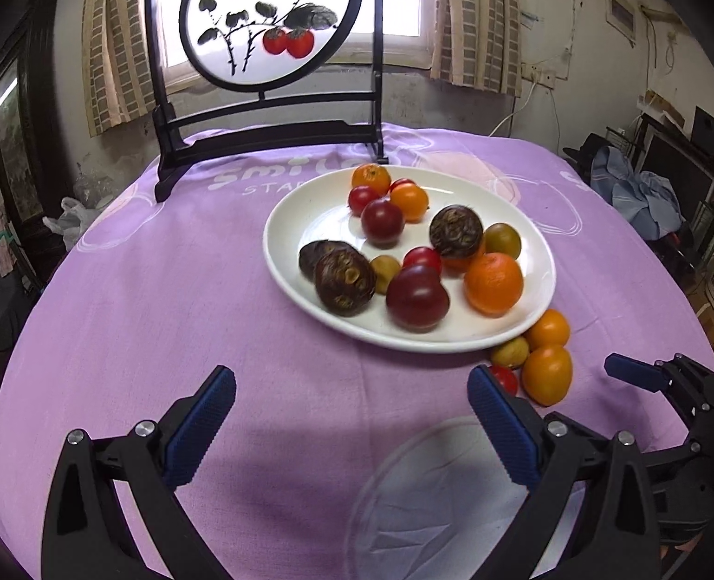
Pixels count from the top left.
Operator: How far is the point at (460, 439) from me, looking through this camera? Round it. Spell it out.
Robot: fifteen centimetres
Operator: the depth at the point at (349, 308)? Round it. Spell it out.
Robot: nineteen centimetres
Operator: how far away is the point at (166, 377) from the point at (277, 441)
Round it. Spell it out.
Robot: ten centimetres
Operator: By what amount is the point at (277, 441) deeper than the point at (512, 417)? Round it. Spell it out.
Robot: seven centimetres
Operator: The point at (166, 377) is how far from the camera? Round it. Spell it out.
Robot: sixteen centimetres
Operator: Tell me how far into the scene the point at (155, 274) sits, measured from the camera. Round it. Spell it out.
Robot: twenty-three centimetres
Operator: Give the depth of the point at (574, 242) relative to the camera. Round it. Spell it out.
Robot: twenty-eight centimetres
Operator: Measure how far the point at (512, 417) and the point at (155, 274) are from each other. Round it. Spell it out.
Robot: thirty centimetres
